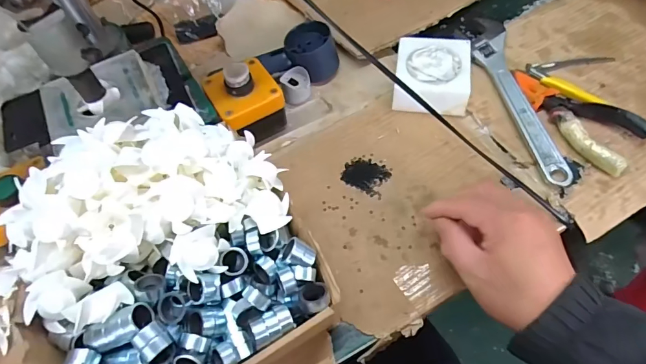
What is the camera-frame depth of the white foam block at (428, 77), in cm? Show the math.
Edge pixels: (425, 37), (425, 113)
Real span parallel to the image plane ≈ 8.7 cm
Span in pixels = 113 - 37 = 76 px
Focal length ≈ 420 px
Depth = focal length × real span / span in pixels = 420 × 8.7 / 76 = 48.1 cm
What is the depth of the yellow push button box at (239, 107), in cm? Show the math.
Edge pixels: (224, 68), (267, 138)
Real span parallel to the image plane ≈ 8.8 cm
Span in pixels = √((267 - 224)² + (138 - 68)²) = 82 px
Depth = focal length × real span / span in pixels = 420 × 8.8 / 82 = 45.1 cm
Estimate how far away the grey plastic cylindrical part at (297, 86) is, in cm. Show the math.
Edge pixels: (291, 68), (302, 104)
Real span parallel to the image plane ≈ 4.4 cm
Span in pixels = √((302 - 291)² + (104 - 68)²) = 38 px
Depth = focal length × real span / span in pixels = 420 × 4.4 / 38 = 48.6 cm
